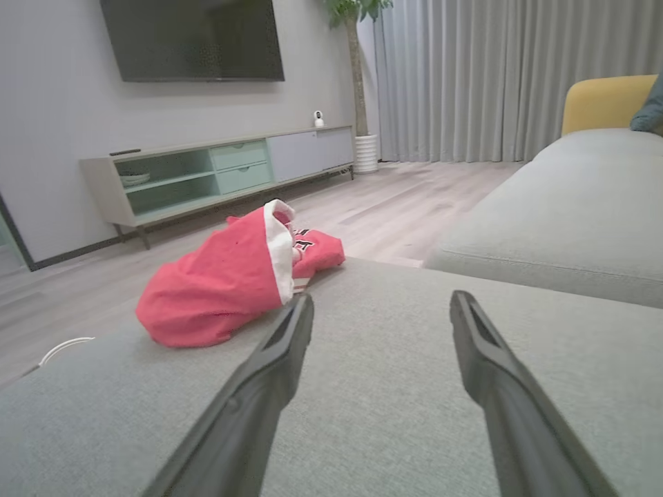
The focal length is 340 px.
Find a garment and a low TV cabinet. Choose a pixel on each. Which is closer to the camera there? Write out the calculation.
Garment: at (231, 283), depth ≈ 34.4 cm
Low TV cabinet: at (210, 173), depth ≈ 214.6 cm
Comparison: 34.4 < 214.6
Closer to the camera: garment
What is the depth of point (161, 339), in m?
0.341
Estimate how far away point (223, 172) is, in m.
2.204
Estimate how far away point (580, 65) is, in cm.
293.7
